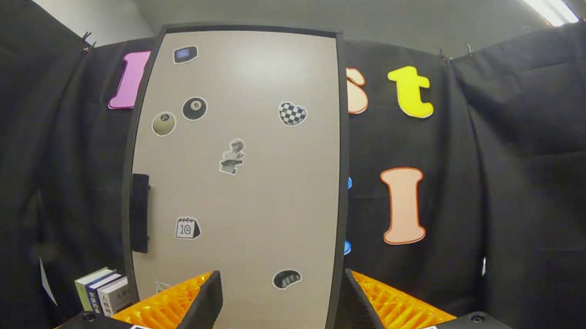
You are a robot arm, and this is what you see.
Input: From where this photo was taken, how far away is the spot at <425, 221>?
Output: The spot at <425, 221> sits about 72.8 centimetres away.
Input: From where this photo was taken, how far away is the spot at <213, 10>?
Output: The spot at <213, 10> sits about 175.4 centimetres away.
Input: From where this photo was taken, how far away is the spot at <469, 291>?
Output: The spot at <469, 291> sits about 62.1 centimetres away.
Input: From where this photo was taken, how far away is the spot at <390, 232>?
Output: The spot at <390, 232> sits about 72.6 centimetres away.
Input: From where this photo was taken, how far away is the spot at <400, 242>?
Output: The spot at <400, 242> sits about 72.2 centimetres away.
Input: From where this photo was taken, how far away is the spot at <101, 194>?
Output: The spot at <101, 194> sits about 71.8 centimetres away.
